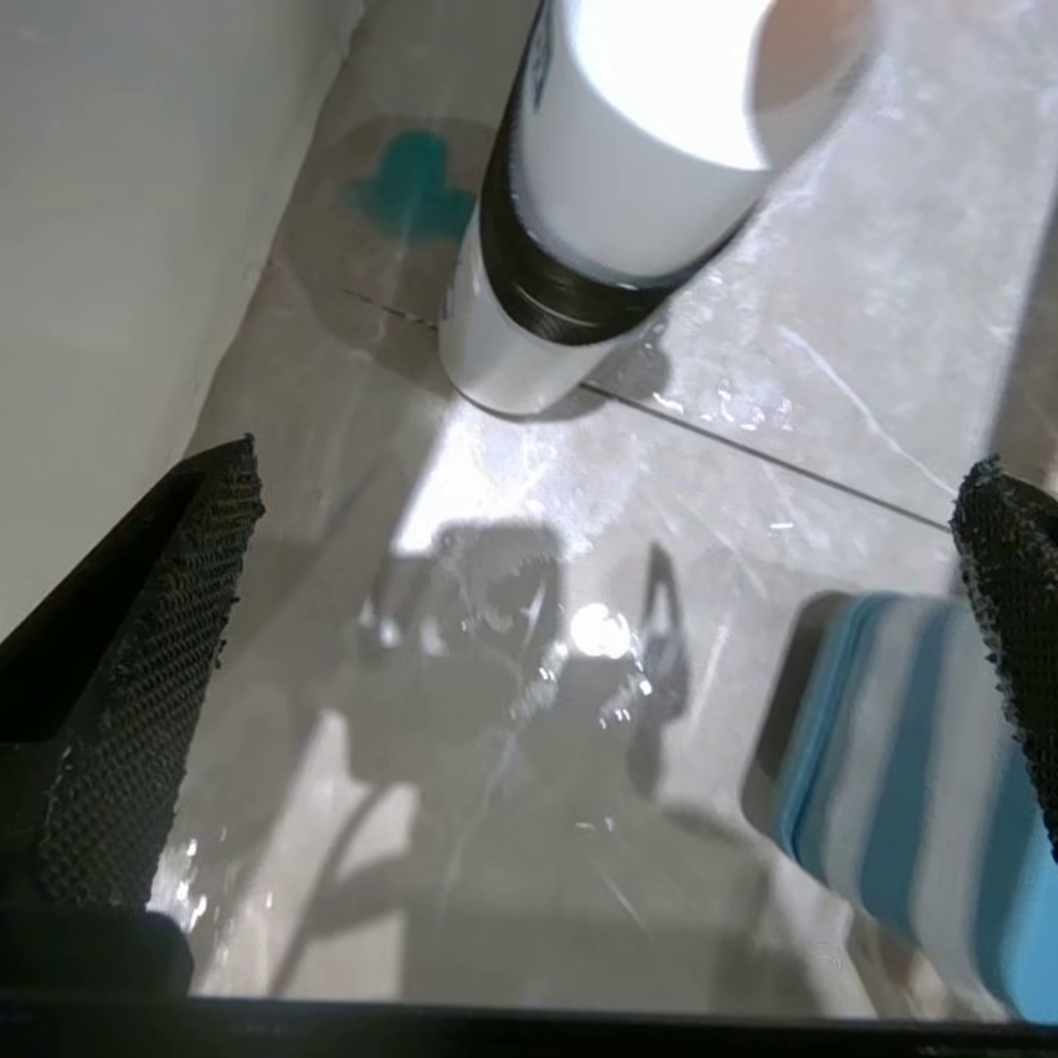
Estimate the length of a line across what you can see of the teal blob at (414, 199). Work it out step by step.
Real size ~ 3.7 cm
Edge pixels: (384, 232), (446, 167)
Size in the image = sqrt((446 - 384)**2 + (232 - 167)**2) = 90 px
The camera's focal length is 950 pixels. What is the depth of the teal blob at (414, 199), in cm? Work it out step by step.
Distance = focal length * real size / size in the image = 950 * 3.7 / 90 = 39.1 cm
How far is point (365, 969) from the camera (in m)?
0.363
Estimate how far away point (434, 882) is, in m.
0.368
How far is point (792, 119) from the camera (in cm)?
15.0
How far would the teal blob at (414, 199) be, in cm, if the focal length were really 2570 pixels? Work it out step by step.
Distance = focal length * real size / size in the image = 2570 * 3.7 / 90 = 105.7 cm
